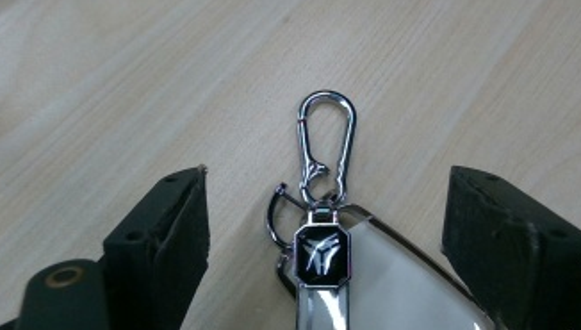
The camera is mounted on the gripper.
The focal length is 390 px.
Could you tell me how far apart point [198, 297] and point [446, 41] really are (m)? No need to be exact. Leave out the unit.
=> 0.14
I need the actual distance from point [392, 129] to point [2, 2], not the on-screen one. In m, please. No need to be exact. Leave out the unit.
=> 0.17
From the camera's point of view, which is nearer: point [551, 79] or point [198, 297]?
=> point [198, 297]
